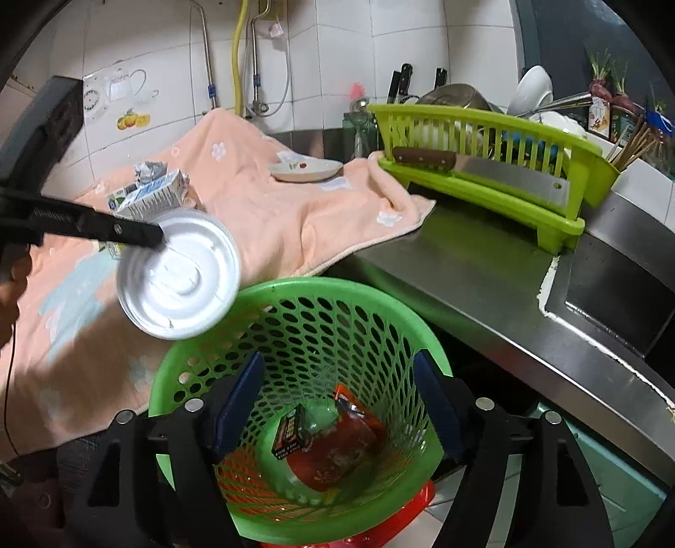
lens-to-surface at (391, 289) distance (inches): 10.7
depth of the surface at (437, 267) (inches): 10.5
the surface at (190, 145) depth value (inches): 20.8
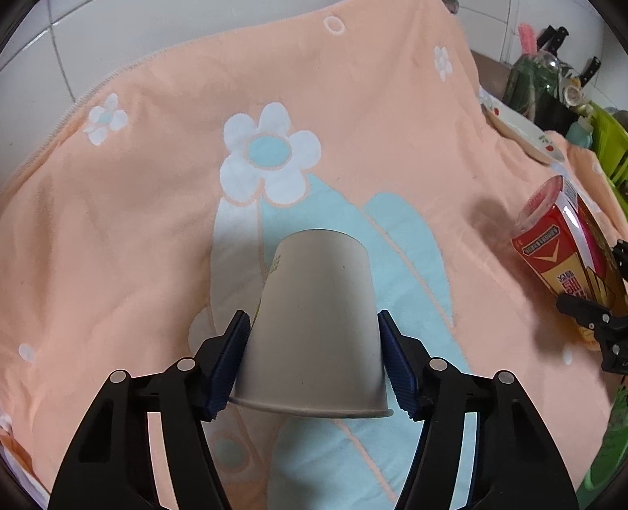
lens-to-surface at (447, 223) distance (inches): 7.6
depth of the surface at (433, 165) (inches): 9.1
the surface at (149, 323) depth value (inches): 5.8
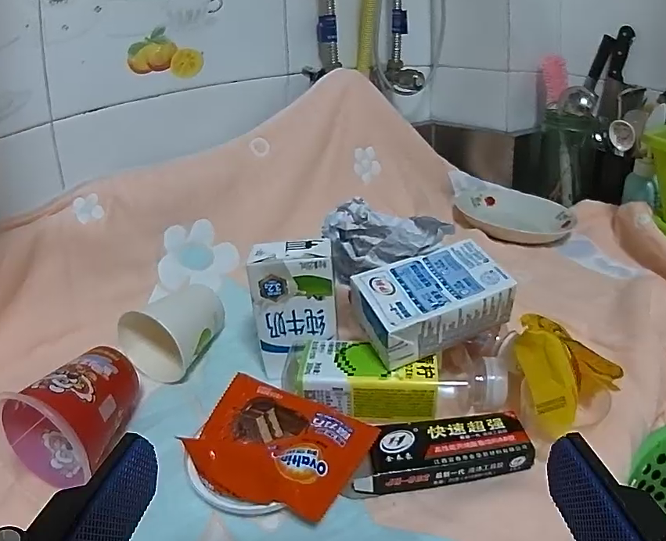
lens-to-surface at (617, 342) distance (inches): 15.4
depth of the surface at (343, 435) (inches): 11.8
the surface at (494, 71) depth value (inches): 29.2
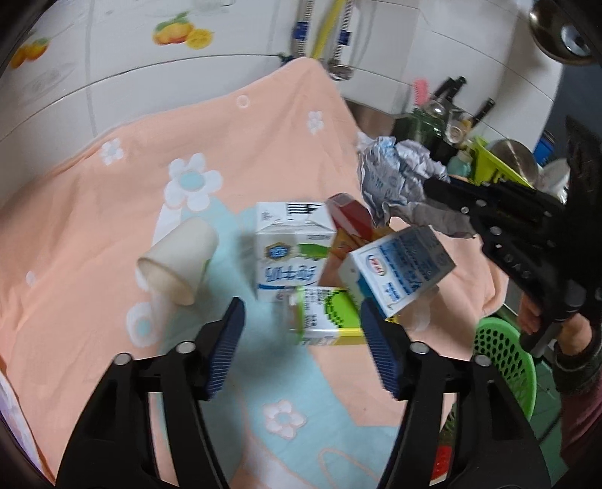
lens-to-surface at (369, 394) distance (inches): 7.6
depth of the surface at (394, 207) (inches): 7.1
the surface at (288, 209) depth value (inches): 7.8
